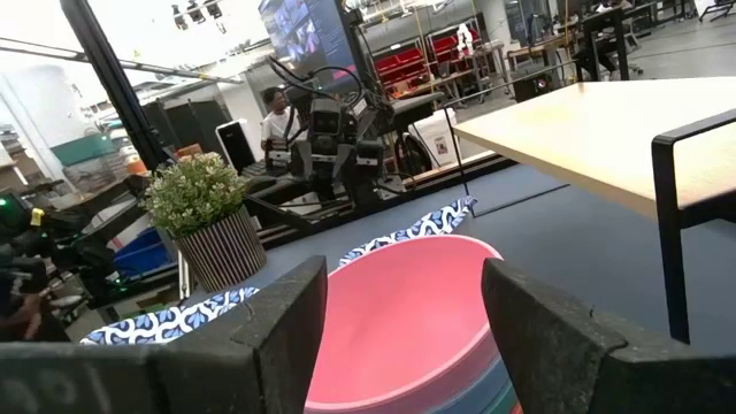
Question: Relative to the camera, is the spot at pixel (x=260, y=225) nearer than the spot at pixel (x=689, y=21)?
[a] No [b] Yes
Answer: [b]

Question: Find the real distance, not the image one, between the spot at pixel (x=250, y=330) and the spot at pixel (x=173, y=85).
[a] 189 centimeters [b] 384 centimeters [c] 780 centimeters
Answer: [b]

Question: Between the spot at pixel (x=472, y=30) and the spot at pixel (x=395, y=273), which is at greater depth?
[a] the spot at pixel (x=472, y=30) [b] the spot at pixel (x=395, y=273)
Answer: [a]

